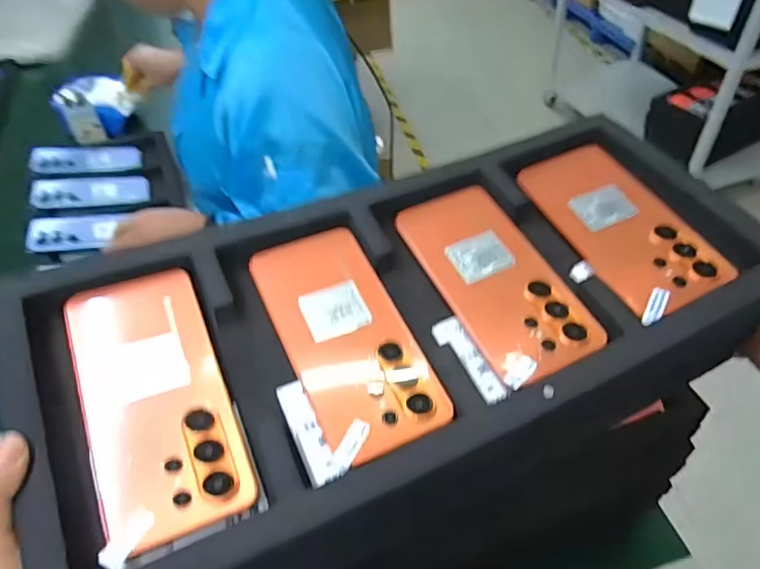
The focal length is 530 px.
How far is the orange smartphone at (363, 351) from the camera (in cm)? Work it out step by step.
Opposite edges: (302, 238), (396, 448)
Physical span across the view ≈ 15.0 cm
Span in pixels = √((396 − 302)² + (448 − 238)²) = 230 px
Distance from the camera = focal length × physical span ÷ span in pixels = 530 × 15.0 ÷ 230 = 34.6 cm
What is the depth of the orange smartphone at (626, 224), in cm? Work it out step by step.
Opposite edges: (553, 156), (694, 300)
Physical span across the view ≈ 14.8 cm
Span in pixels = √((694 − 553)² + (300 − 156)²) = 202 px
Distance from the camera = focal length × physical span ÷ span in pixels = 530 × 14.8 ÷ 202 = 38.8 cm
